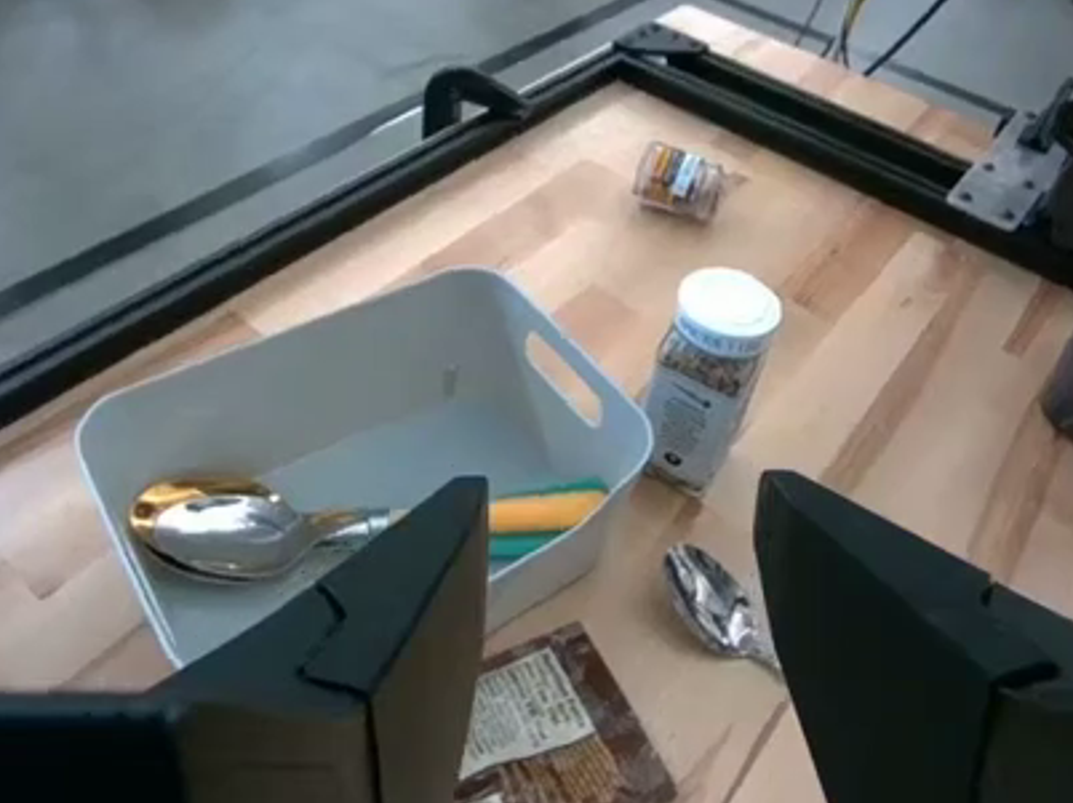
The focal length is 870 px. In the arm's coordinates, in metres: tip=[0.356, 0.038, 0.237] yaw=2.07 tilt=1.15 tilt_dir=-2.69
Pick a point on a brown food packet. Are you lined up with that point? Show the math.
Brown food packet: pixel (559, 758)
Where the gripper would land if lowered straight down: below the image
Offset right in the image ≈ 0.021 m
Offset up in the image ≈ 0.061 m
Image right, in the arm's axes = (cos(yaw), sin(yaw)) = (cos(2.07), sin(2.07)) = (-0.479, 0.878)
Image up, in the arm's axes = (-sin(yaw), cos(yaw)) = (-0.878, -0.479)
Move = offset right × image right + offset up × image up = 0.021 × (-0.479, 0.878) + 0.061 × (-0.878, -0.479) = (-0.064, -0.011) m
Target = tip + move = (0.356, 0.038) + (-0.064, -0.011) = (0.292, 0.027) m
Length of the move = √((-0.064)² + (-0.011)²) = 0.065 m
Lined up (within 0.02 m)? 0.065 ≥ 0.02, so no
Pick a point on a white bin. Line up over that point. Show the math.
White bin: pixel (393, 398)
Where the gripper would land if lowered straight down: below the image
Offset right in the image ≈ -0.062 m
Offset up in the image ≈ 0.227 m
Image right, in the arm's axes = (cos(yaw), sin(yaw)) = (cos(2.07), sin(2.07)) = (-0.479, 0.878)
Image up, in the arm's axes = (-sin(yaw), cos(yaw)) = (-0.878, -0.479)
Move = offset right × image right + offset up × image up = -0.062 × (-0.479, 0.878) + 0.227 × (-0.878, -0.479) = (-0.170, -0.163) m
Target = tip + move = (0.356, 0.038) + (-0.170, -0.163) = (0.186, -0.125) m
Length of the move = √((-0.170)² + (-0.163)²) = 0.236 m
Already lined up (within 0.02 m)? 0.236 ≥ 0.02, so no
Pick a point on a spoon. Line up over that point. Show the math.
Spoon: pixel (708, 598)
Where the gripper would land if lowered straight down: below the image
Offset right in the image ≈ 0.084 m
Offset up in the image ≈ 0.126 m
Image right, in the arm's axes = (cos(yaw), sin(yaw)) = (cos(2.07), sin(2.07)) = (-0.479, 0.878)
Image up, in the arm's axes = (-sin(yaw), cos(yaw)) = (-0.878, -0.479)
Move = offset right × image right + offset up × image up = 0.084 × (-0.479, 0.878) + 0.126 × (-0.878, -0.479) = (-0.151, 0.013) m
Target = tip + move = (0.356, 0.038) + (-0.151, 0.013) = (0.205, 0.051) m
Length of the move = √((-0.151)² + 0.013²) = 0.152 m
Already lined up (within 0.02 m)? 0.152 ≥ 0.02, so no
